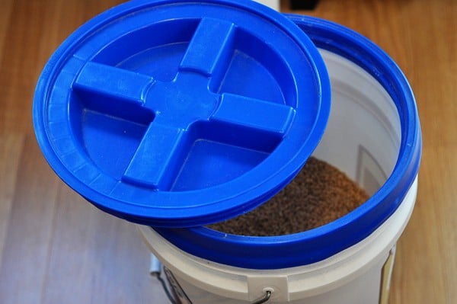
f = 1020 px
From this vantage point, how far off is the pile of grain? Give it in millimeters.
Roughly 1385 mm.
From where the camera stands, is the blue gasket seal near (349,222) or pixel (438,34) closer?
Going with the blue gasket seal near (349,222).
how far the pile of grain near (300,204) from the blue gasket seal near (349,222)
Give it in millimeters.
347 mm
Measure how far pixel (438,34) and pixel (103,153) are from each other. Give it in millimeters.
Around 637 mm.
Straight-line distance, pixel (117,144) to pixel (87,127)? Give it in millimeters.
Approximately 42 mm.
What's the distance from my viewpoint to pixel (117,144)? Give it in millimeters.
Maybe 1110 mm.
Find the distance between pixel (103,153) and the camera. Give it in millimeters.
About 1103 mm from the camera.
